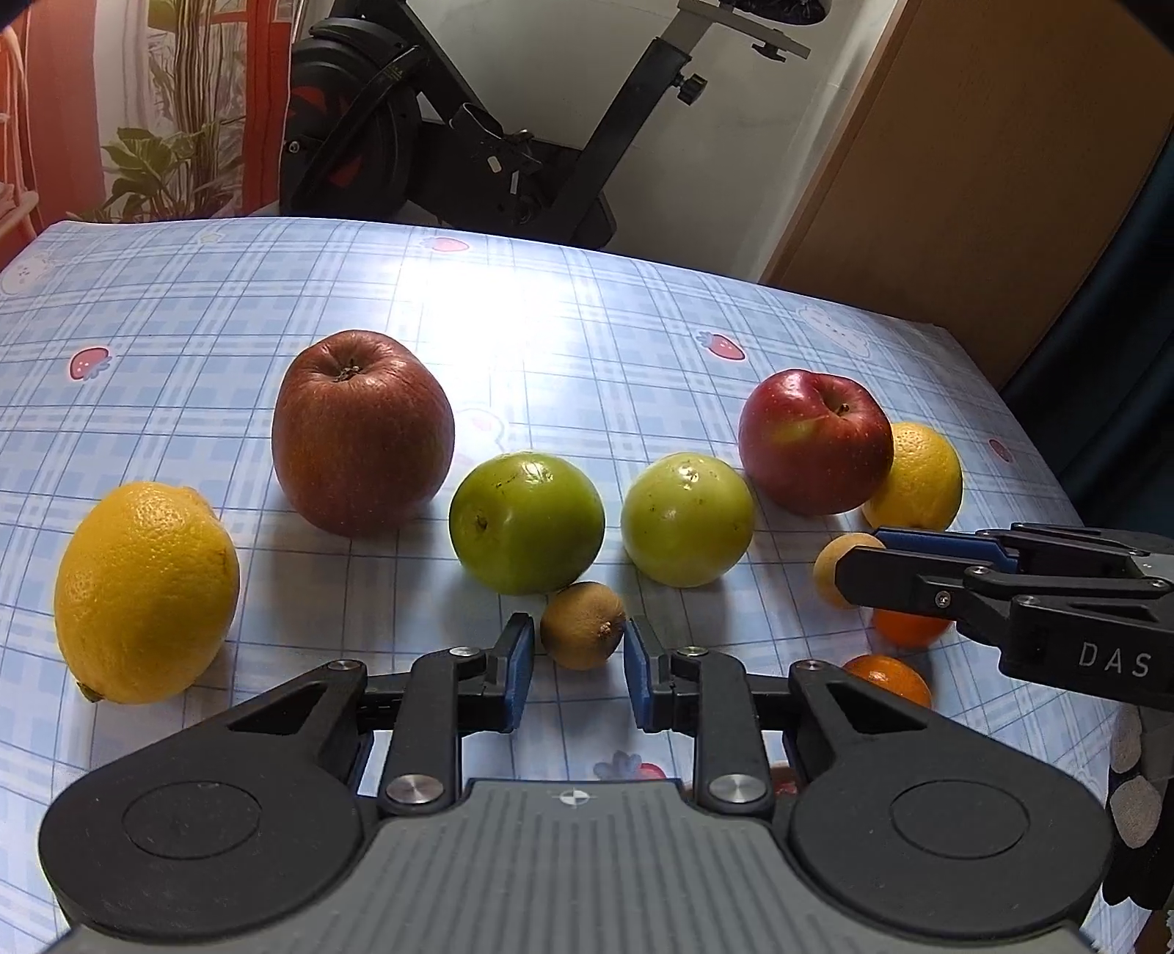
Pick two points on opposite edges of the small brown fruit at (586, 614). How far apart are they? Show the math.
Physical size ≈ 2.6 cm
Edge pixels: (563, 667), (601, 584)
Size in pixels = sqrt((601 - 563)^2 + (667 - 584)^2) = 91 px
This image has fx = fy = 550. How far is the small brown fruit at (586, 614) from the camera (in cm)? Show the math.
Distance from the camera = focal length * physical size / size in pixels = 550 * 2.6 / 91 = 15.7 cm
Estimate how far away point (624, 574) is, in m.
0.203
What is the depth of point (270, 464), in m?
0.189
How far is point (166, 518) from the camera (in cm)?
11.2
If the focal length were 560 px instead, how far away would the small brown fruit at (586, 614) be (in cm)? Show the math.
Distance from the camera = focal length * physical size / size in pixels = 560 * 2.6 / 91 = 16.0 cm
